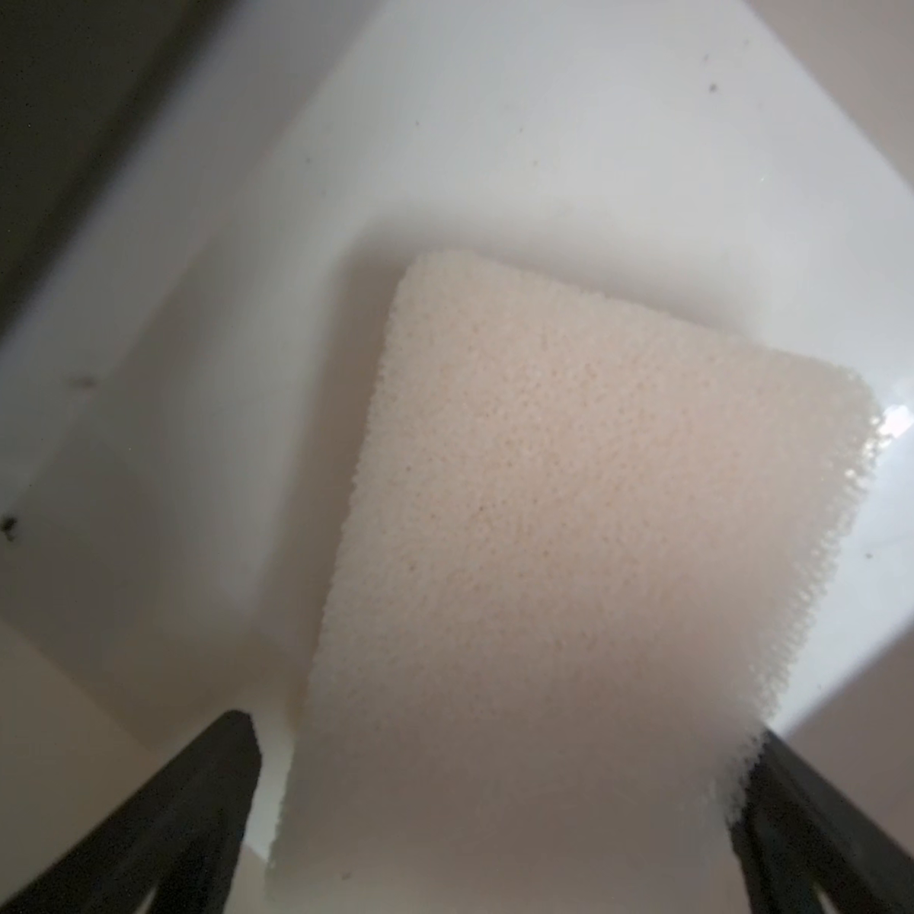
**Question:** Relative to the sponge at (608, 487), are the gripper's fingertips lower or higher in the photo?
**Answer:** Lower.

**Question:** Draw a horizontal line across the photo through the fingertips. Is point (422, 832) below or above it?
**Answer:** Below.

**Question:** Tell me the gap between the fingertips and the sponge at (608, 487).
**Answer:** 2.1 in.

